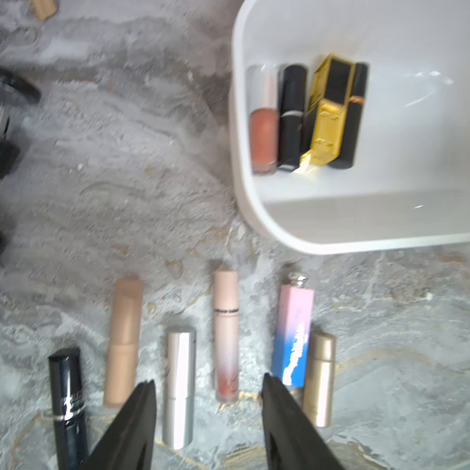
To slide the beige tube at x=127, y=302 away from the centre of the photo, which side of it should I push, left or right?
right
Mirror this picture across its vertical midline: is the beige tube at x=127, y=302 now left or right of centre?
right
